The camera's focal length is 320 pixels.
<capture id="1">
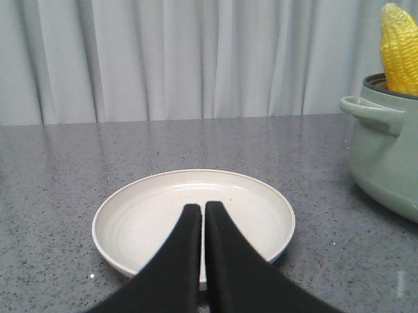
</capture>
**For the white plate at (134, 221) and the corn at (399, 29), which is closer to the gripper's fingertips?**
the white plate

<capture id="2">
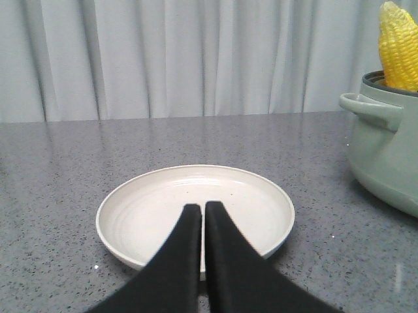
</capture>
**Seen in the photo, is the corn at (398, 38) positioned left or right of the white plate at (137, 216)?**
right

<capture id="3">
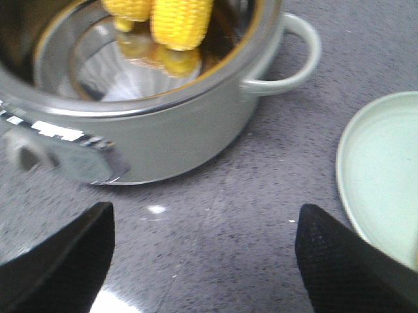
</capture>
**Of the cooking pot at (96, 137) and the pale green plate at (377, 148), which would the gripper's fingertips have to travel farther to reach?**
the pale green plate

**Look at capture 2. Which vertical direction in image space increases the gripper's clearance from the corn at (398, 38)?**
down

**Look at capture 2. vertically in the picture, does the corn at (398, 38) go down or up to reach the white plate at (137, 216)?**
down

